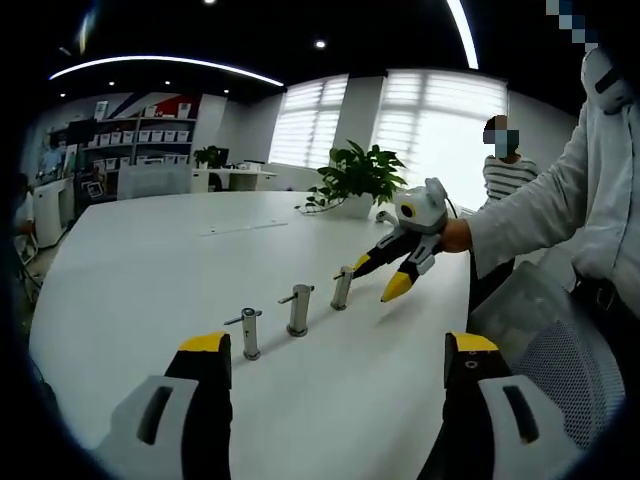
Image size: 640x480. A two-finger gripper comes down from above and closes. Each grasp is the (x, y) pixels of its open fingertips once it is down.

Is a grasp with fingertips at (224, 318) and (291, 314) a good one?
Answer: No

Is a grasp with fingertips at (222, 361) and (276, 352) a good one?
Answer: No

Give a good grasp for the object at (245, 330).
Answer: [[204, 337], [278, 331]]

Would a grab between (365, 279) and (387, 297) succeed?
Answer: No

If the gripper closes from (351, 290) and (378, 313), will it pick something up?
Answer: No

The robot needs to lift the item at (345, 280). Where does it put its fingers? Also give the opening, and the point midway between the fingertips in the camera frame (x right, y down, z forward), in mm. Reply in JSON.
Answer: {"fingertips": [[331, 277], [354, 297]], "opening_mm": 57, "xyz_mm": [12, 62, 302]}

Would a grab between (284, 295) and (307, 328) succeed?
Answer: Yes

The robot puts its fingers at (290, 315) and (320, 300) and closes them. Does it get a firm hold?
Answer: No

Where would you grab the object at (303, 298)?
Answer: [[276, 299], [324, 318]]

